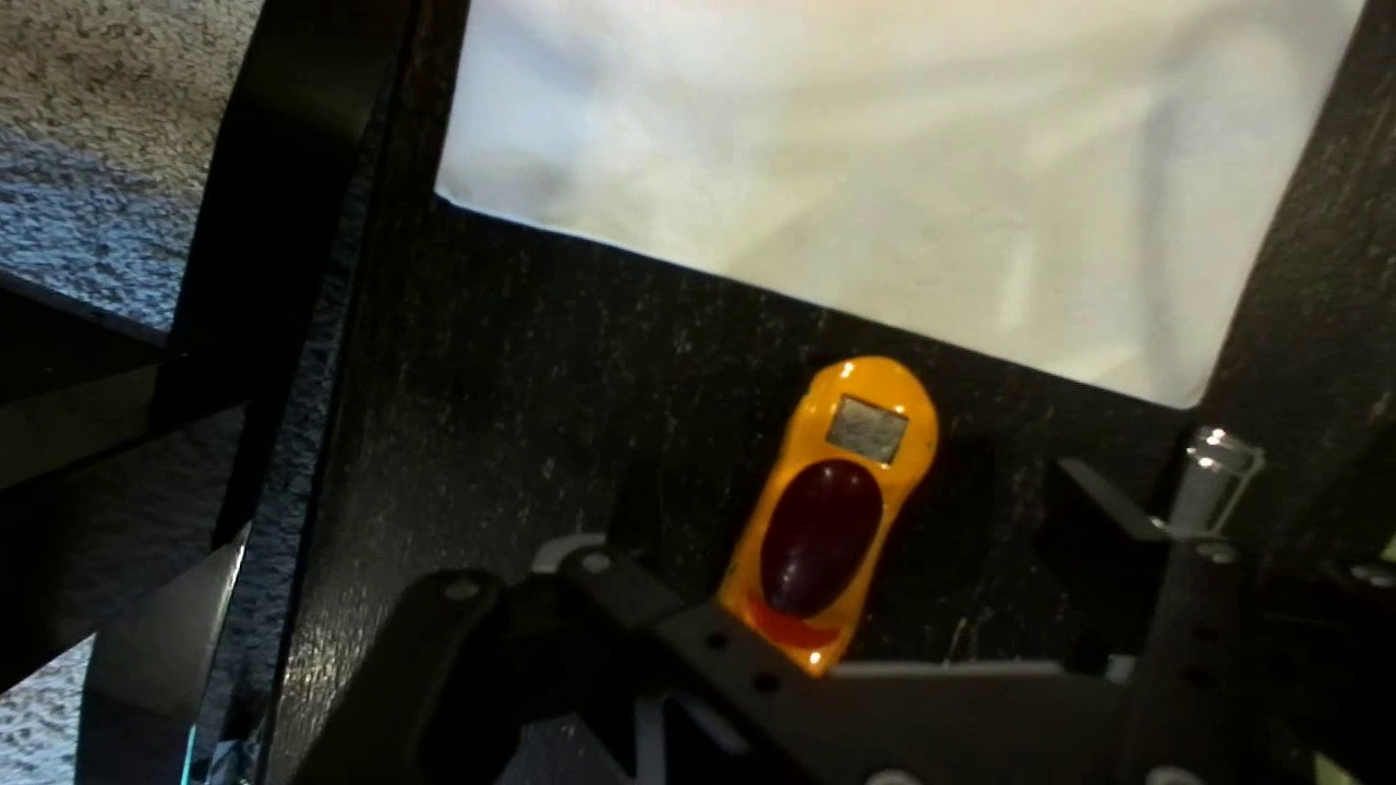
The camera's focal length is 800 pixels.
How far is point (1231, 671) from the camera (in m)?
0.087
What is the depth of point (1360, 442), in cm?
17.7
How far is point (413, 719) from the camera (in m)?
0.087
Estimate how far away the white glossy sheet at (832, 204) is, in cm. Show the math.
Actual size ~ 16.8 cm
Edges: (454, 204), (1277, 204)
Size in the image = 1277 - 454 = 823 px
Depth = focal length * actual size / size in the image = 800 * 16.8 / 823 = 16.3 cm
